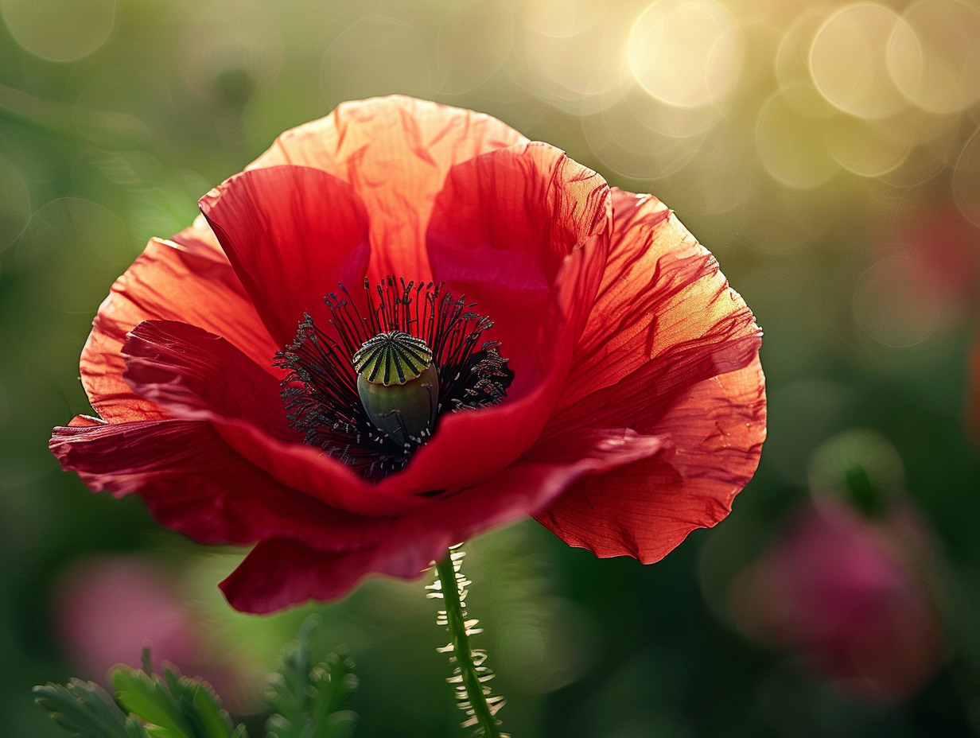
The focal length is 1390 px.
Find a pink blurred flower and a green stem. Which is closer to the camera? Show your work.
Pink blurred flower: at (844, 602), depth ≈ 27.3 cm
Green stem: at (464, 648), depth ≈ 15.6 cm
Comparison: 15.6 < 27.3
Answer: green stem
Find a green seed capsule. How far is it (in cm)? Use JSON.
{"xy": [398, 385], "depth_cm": 17.7}
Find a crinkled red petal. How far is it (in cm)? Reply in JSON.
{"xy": [430, 524], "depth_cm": 14.7}
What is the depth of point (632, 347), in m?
0.17
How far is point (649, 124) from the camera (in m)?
0.38
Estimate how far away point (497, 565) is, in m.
0.23
